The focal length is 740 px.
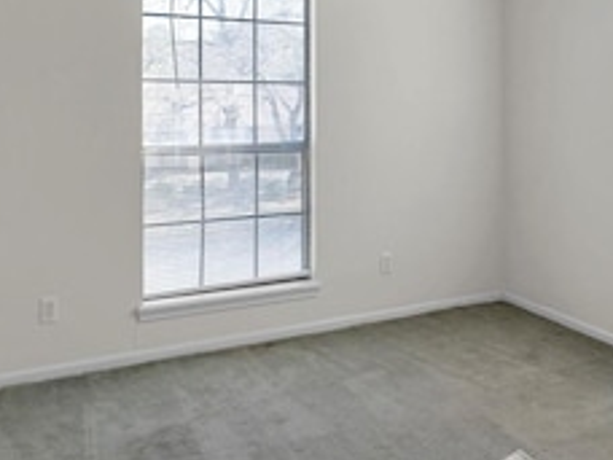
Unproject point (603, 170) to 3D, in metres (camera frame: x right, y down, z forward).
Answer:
(1.65, -0.32, 3.84)

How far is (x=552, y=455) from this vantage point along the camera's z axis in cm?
280

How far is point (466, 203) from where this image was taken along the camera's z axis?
15.5ft

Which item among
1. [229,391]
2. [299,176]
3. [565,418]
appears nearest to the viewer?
[565,418]

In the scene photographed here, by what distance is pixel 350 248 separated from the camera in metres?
4.47

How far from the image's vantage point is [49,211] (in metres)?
3.89

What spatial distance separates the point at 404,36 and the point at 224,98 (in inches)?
45.1

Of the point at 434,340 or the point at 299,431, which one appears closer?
the point at 299,431

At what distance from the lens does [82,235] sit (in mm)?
3955

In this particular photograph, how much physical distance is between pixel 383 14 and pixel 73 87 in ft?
5.67

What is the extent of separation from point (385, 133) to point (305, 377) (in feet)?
5.00

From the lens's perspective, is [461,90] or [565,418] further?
[461,90]

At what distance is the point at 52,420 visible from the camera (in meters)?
3.50

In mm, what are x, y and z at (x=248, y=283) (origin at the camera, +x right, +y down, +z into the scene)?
(-273, 274, 4346)

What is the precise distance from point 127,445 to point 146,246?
1192 millimetres

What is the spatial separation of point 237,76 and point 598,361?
246 cm

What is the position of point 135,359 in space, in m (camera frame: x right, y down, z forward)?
(-0.80, 0.61, 4.11)

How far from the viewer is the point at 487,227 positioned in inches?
189

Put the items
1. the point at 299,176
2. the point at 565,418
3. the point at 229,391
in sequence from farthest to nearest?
the point at 299,176 → the point at 229,391 → the point at 565,418

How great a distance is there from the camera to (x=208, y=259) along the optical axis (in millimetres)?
4264

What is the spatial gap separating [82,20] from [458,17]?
7.11ft

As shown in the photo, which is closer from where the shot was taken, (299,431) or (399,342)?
(299,431)

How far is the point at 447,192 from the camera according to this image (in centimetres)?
465
